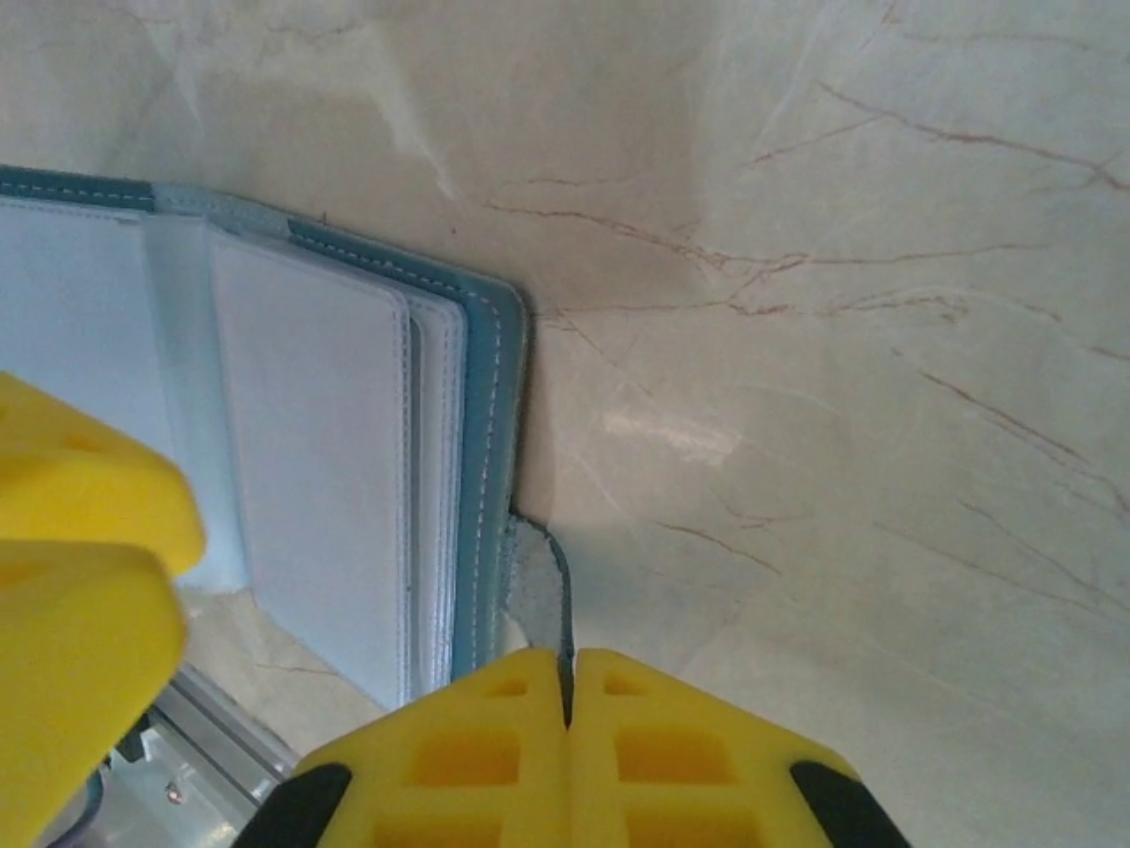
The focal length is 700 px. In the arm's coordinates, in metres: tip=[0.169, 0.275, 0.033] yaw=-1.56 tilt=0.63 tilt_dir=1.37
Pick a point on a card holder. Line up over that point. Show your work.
Card holder: pixel (484, 442)
Going straight down, the gripper lands at: (656, 602)
Error right in the image ≈ -0.028 m
Error up in the image ≈ 0.024 m
Image right, in the arm's axes = (cos(yaw), sin(yaw)) = (cos(-1.56), sin(-1.56)) = (0.011, -1.000)
Image up, in the arm's axes = (-sin(yaw), cos(yaw)) = (1.000, 0.011)
Move = error right * image right + error up * image up = -0.028 * (0.011, -1.000) + 0.024 * (1.000, 0.011) = (0.024, 0.028) m
Goal = tip + move = (0.169, 0.275) + (0.024, 0.028) = (0.193, 0.303) m
Distance to move = sqrt(0.024^2 + 0.028^2) = 0.037 m
Already lined up (within 0.02 m)? 0.037 >= 0.02, so no
